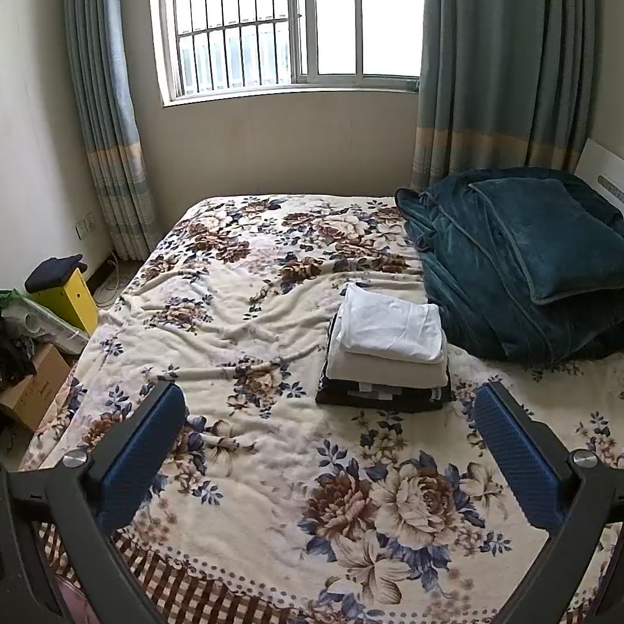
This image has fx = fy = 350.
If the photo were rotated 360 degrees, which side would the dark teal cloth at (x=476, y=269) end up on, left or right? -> right
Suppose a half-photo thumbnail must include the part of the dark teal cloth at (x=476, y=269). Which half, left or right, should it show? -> right
